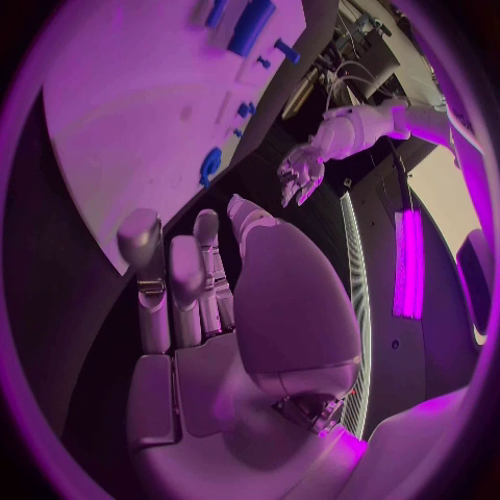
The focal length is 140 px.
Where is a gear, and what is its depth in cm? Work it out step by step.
Location: (210, 166)
Edges: (201, 185), (219, 147)
Apparent span = √((219 − 201)² + (185 − 147)²) = 42 px
Actual span ≈ 8.2 cm
Distance = focal length × actual span / apparent span = 140 × 8.2 / 42 = 27.3 cm
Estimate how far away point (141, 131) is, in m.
0.090
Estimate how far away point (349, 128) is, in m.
0.241
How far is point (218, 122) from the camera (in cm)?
20.5
